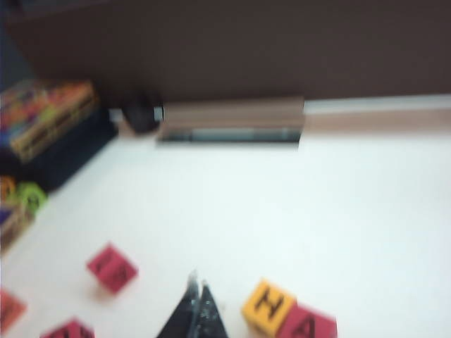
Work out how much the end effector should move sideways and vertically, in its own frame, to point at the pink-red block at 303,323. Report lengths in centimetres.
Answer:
Right by 8.8 centimeters, down by 25.2 centimeters
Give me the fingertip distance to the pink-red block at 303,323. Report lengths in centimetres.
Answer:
About 30.8 centimeters
